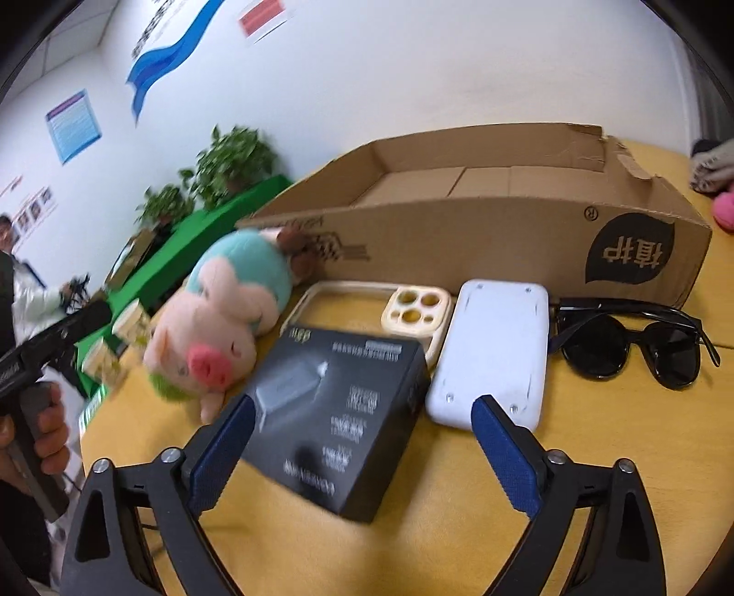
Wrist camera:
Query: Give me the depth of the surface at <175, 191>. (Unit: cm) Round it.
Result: About 157 cm from the camera.
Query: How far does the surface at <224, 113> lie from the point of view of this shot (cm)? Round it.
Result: The depth is 100 cm.
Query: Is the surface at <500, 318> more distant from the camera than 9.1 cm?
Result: yes
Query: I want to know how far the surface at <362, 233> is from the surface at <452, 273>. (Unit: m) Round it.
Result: 0.08 m or so.
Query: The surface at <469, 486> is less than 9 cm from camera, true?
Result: no
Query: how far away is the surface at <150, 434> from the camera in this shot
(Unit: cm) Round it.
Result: 22 cm or so.
